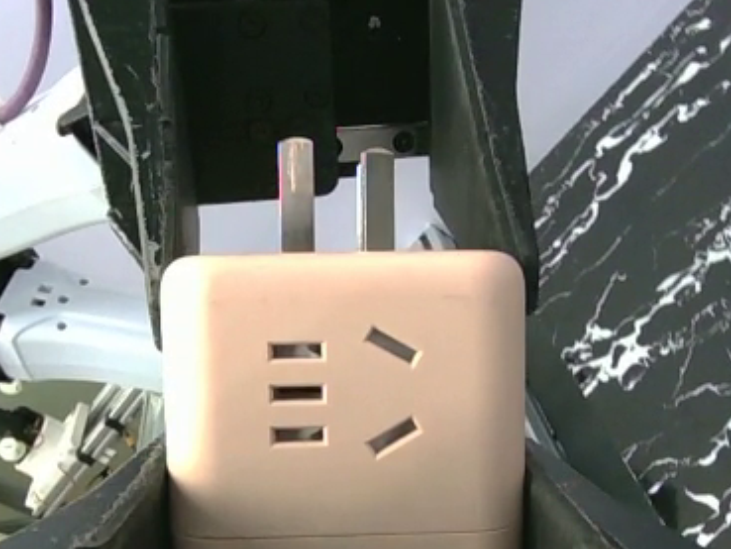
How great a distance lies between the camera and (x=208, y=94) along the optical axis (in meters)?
0.193

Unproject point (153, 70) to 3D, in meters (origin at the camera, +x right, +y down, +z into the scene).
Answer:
(-0.042, -0.040, 0.156)

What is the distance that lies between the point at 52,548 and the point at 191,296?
4.3 centimetres

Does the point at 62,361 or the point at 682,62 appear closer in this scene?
the point at 62,361

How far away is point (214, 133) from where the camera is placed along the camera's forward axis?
19.6cm

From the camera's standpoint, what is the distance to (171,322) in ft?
0.391

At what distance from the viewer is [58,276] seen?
463 mm

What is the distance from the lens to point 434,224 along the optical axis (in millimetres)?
781

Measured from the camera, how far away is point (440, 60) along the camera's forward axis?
176mm

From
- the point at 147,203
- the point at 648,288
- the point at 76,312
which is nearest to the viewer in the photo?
the point at 147,203

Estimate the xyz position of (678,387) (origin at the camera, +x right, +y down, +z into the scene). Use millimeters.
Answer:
(176, 64, 434)

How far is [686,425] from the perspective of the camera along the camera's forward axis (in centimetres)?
41.6

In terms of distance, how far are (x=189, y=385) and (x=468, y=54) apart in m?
0.090

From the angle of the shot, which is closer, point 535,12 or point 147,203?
point 147,203

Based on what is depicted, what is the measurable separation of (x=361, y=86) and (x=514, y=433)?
108 millimetres

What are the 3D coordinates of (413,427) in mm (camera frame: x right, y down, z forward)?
(7, 24, 119)

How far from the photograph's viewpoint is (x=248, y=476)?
0.383ft

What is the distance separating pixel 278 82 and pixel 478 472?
0.373ft

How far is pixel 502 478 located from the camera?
0.119 m

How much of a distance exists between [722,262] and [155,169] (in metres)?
0.398

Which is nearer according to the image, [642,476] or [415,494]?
[415,494]

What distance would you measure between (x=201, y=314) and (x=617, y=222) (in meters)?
0.489

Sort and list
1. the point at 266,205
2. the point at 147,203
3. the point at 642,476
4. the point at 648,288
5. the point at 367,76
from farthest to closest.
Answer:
the point at 266,205, the point at 648,288, the point at 642,476, the point at 367,76, the point at 147,203
